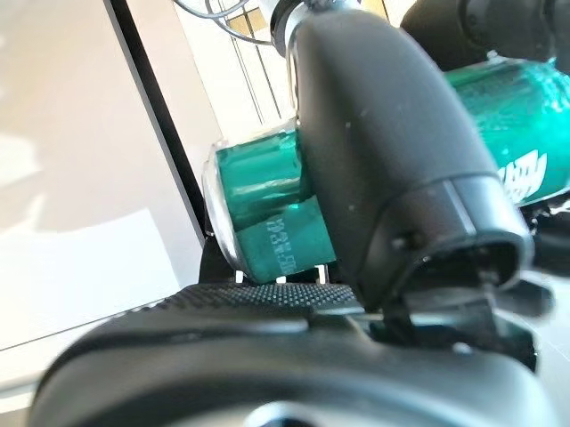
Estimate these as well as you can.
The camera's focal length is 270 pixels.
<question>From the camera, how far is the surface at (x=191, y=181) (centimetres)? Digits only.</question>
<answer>25.7</answer>
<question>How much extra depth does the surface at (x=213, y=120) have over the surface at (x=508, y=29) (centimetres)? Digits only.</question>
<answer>15.1</answer>
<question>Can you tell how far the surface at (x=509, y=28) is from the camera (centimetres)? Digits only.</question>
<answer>9.3</answer>
